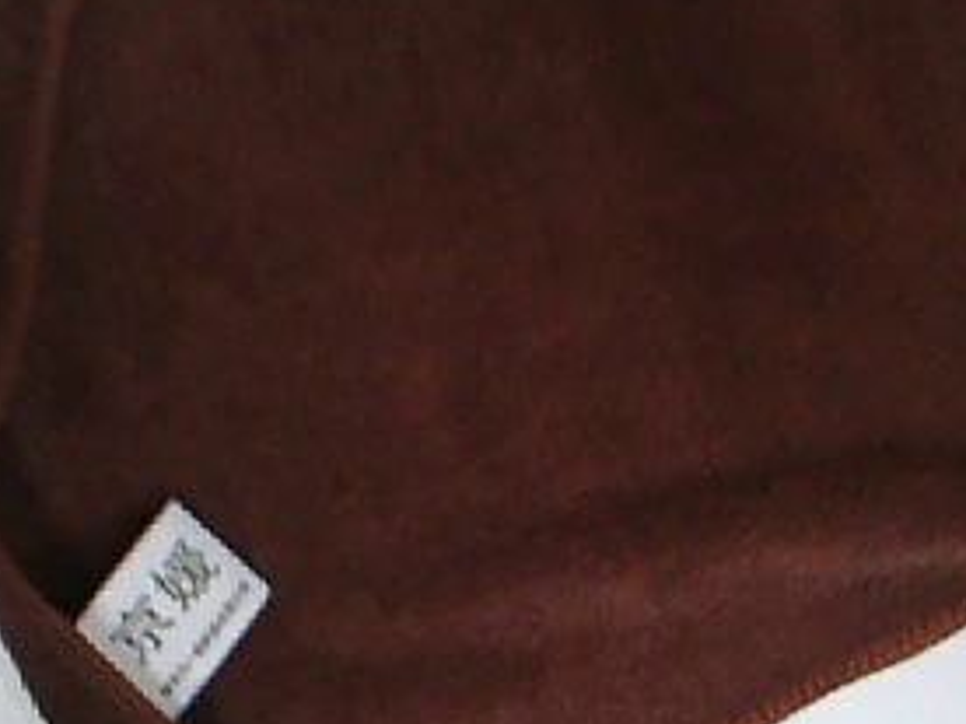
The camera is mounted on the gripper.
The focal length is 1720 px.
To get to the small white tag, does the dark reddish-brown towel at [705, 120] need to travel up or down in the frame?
Down
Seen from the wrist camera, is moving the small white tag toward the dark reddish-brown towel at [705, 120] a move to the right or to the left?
Right
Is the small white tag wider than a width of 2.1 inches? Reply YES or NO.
NO
